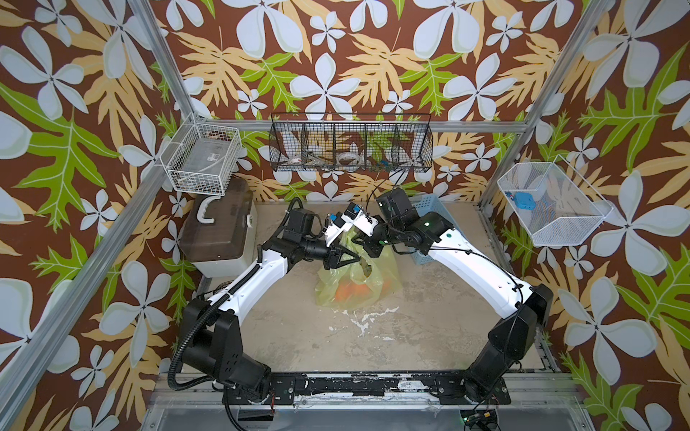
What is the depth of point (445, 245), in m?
0.517
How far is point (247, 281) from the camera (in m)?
0.505
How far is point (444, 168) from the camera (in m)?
1.124
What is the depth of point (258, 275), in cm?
52.7
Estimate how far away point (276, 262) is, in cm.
57.2
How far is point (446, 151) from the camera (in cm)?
105.3
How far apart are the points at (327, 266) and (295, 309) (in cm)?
30.9
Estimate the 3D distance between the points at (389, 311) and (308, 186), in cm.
64.4
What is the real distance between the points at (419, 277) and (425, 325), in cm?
18.1
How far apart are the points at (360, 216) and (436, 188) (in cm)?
69.6
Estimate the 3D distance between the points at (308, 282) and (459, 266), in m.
0.605
